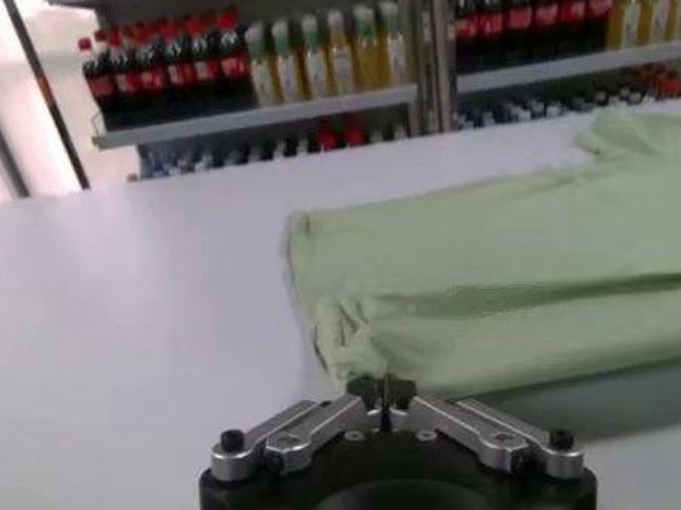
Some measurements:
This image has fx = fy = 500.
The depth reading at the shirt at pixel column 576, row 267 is 36.2 cm.
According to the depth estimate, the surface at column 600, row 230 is 40.2 cm from the camera.
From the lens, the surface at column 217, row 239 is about 50.9 cm away.
